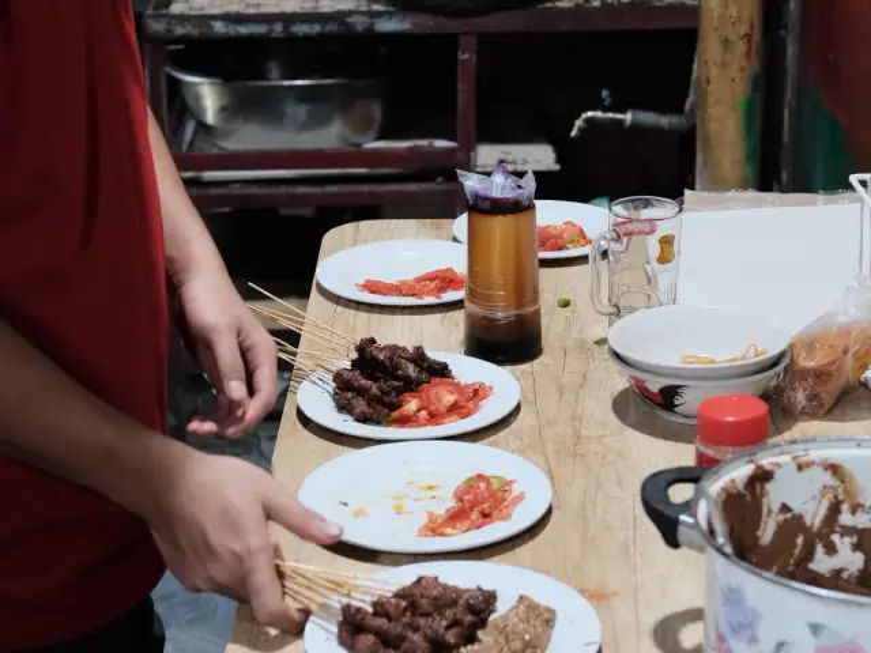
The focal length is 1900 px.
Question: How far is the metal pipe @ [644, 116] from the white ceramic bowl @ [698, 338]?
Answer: 1.29 m

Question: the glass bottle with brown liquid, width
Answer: 0.07 m

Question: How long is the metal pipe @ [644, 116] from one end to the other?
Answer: 0.21 m

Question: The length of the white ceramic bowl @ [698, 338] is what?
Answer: 0.18 m

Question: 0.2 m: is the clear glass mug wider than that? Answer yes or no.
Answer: no

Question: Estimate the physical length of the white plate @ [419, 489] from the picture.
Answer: 0.23 m

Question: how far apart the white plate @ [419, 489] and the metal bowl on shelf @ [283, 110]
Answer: 1.41 m

